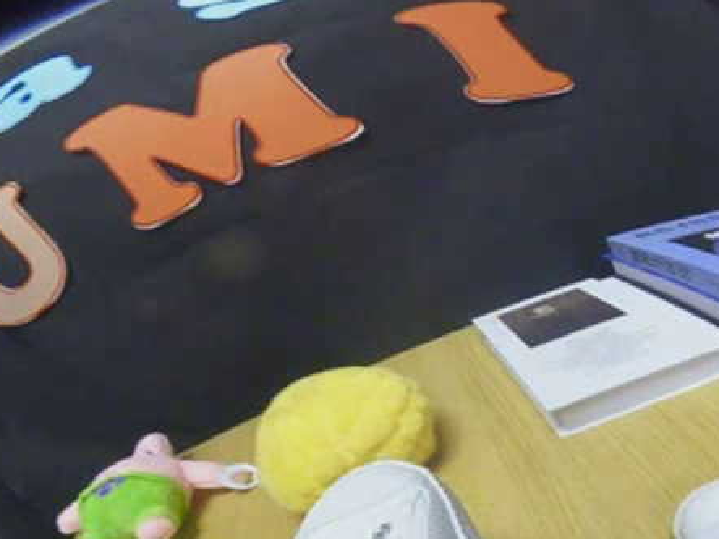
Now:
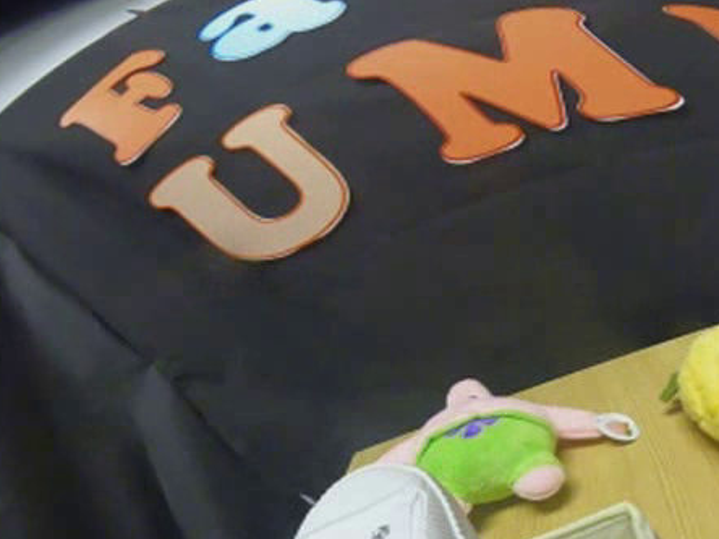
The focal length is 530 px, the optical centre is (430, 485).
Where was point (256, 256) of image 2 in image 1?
[6, 322]
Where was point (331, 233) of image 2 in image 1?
[57, 301]
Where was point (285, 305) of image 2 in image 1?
[30, 363]
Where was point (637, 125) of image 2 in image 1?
[311, 164]
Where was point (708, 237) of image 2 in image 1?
[380, 272]
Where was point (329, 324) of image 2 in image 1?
[65, 378]
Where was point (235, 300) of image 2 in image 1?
out of view
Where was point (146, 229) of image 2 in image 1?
out of view
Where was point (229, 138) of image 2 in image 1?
out of view
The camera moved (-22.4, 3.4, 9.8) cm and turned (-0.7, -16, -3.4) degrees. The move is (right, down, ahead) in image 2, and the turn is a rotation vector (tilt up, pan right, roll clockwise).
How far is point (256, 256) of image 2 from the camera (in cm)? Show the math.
Match in image 1: (6, 322)
Lens distortion: too large to triangulate
Estimated depth ≈ 67.5 cm
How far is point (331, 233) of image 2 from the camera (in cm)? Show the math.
Match in image 1: (57, 301)
Lens distortion: too large to triangulate
Estimated depth ≈ 64.1 cm
